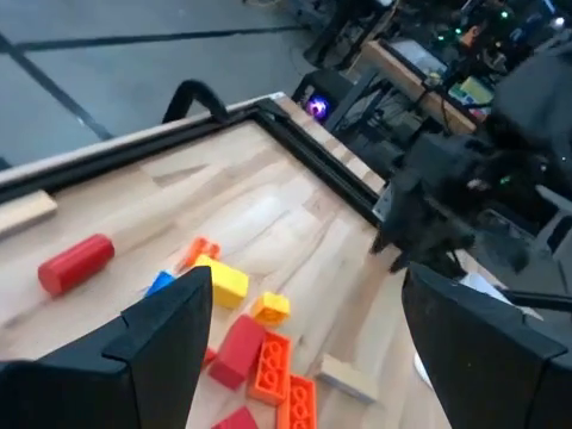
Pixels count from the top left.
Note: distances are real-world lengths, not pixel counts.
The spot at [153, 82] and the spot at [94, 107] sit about 0.53 metres from each other.
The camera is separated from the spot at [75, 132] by 1.69 metres.
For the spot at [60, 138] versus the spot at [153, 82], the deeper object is the spot at [153, 82].
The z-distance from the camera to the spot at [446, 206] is 0.38 metres.
